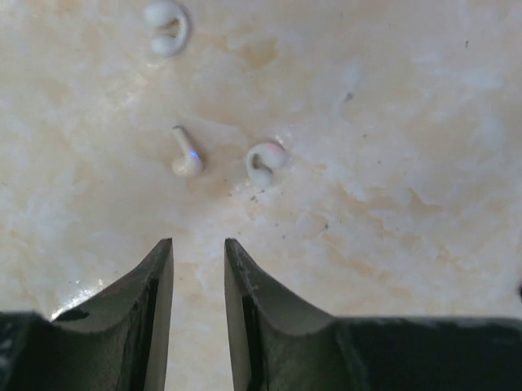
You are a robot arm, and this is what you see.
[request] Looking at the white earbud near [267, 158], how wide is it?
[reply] About 1.9 cm.
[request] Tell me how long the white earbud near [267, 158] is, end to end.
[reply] Looks like 2.7 cm.
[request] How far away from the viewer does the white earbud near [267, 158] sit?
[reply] Estimated at 21.1 cm.
